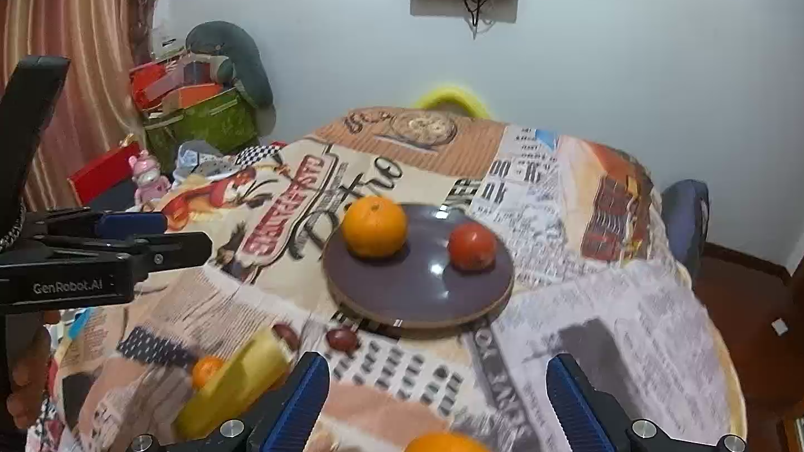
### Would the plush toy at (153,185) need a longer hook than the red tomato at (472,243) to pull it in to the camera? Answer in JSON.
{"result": "yes"}

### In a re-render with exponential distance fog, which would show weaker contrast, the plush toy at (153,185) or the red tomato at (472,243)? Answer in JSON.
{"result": "the plush toy"}

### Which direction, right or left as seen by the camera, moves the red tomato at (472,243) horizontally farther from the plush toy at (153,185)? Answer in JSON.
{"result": "right"}

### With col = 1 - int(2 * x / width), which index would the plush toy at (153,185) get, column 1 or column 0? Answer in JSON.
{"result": "column 1"}

